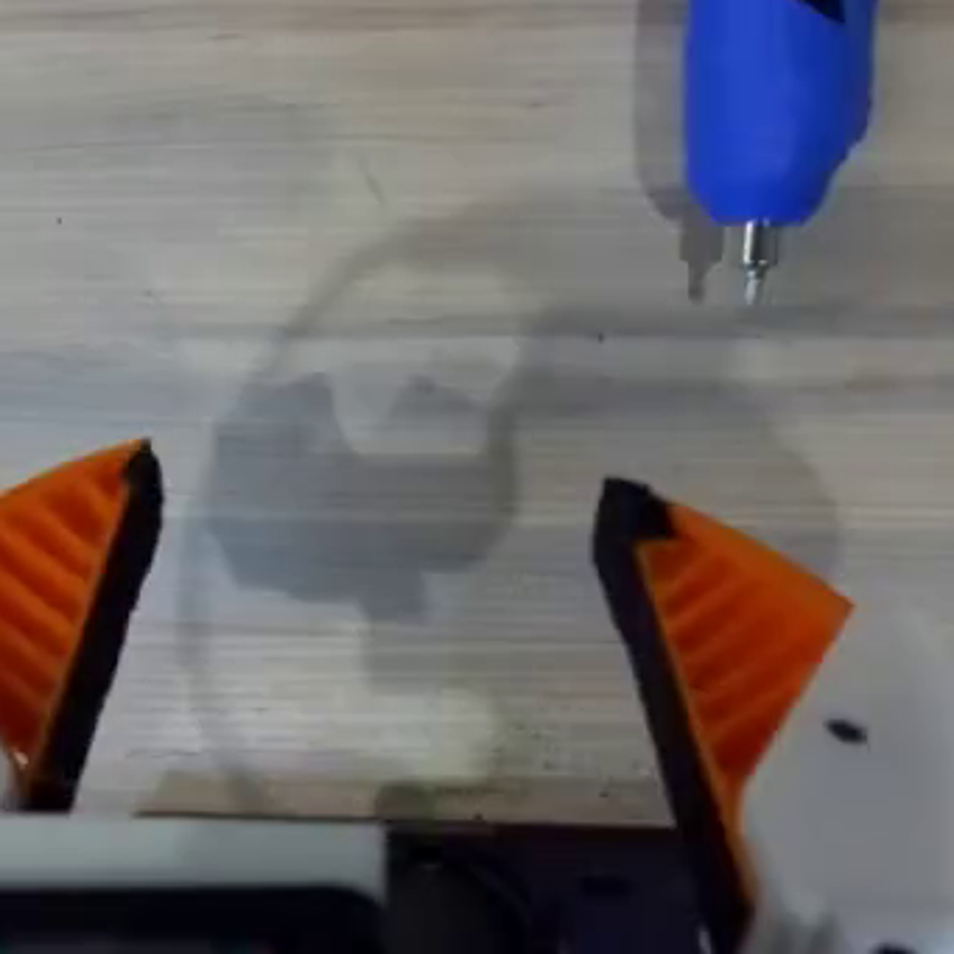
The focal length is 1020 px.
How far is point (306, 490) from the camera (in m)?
0.314
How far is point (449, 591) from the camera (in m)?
0.316
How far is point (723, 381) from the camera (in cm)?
30.3
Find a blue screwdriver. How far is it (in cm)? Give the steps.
Location: (779, 57)
Edges: (684, 117), (863, 128)
Span in pixels = √((863 − 684)² + (128 − 117)²) = 179 px
Actual span ≈ 4.3 cm
Distance = focal length × actual span ÷ span in pixels = 1020 × 4.3 ÷ 179 = 24.5 cm
